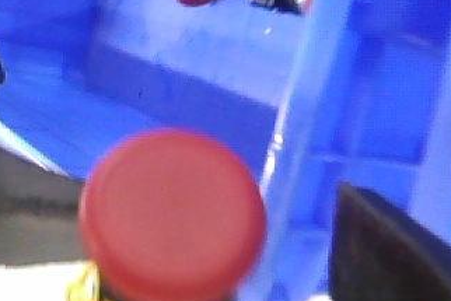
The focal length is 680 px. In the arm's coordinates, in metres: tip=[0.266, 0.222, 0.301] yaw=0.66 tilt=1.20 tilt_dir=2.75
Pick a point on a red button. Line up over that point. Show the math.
Red button: at (172, 210)
Where the gripper would land: (214, 263)
Error right in the picture ≈ -0.006 m
Error up in the picture ≈ 0.011 m
Picture right, in the arm's axes = (cos(yaw), sin(yaw)) = (cos(0.66), sin(0.66)) = (0.790, 0.613)
Picture up, in the arm's axes = (-sin(yaw), cos(yaw)) = (-0.613, 0.790)
Move = error right × picture right + error up × picture up = -0.006 × (0.790, 0.613) + 0.011 × (-0.613, 0.790) = (-0.011, 0.005) m
New position = tip + move = (0.266, 0.222) + (-0.011, 0.005) = (0.255, 0.227) m
Distance to move = √((-0.011)² + 0.005²) = 0.012 m
Lined up to begin with (within 0.02 m)? 0.012 < 0.02, so yes
